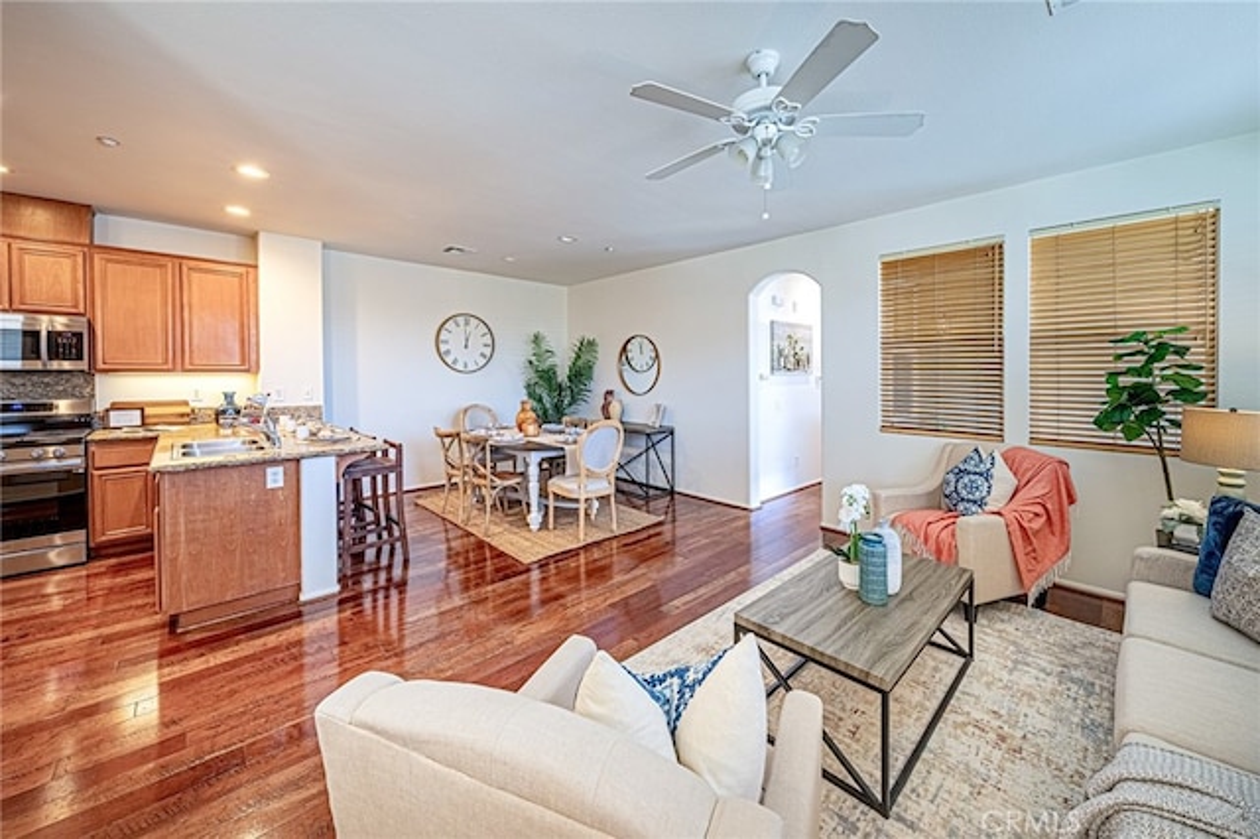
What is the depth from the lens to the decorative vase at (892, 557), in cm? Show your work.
Opposite edges: (882, 519), (899, 591)
Physical span across the view ≈ 30.3 cm
Span in pixels = √((899 − 882)² + (591 − 519)²) = 74 px
Focal length ≈ 510 px
Depth = focal length × physical span / span in pixels = 510 × 30.3 / 74 = 208.8 cm
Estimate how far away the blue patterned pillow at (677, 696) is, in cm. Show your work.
Opposite edges: (626, 670), (727, 650)
Physical span across the view ≈ 22.1 cm
Span in pixels = √((727 − 626)² + (670 − 650)²) = 103 px
Depth = focal length × physical span / span in pixels = 510 × 22.1 / 103 = 109.4 cm
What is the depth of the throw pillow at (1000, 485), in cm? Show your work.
Opposite edges: (1000, 451), (991, 513)
Physical span across the view ≈ 38.8 cm
Span in pixels = √((1000 − 991)² + (513 − 451)²) = 63 px
Depth = focal length × physical span / span in pixels = 510 × 38.8 / 63 = 314.1 cm
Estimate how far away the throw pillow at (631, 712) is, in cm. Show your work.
Opposite edges: (573, 702), (676, 755)
Physical span across the view ≈ 22.0 cm
Span in pixels = √((676 − 573)² + (755 − 702)²) = 116 px
Depth = focal length × physical span / span in pixels = 510 × 22.0 / 116 = 96.7 cm
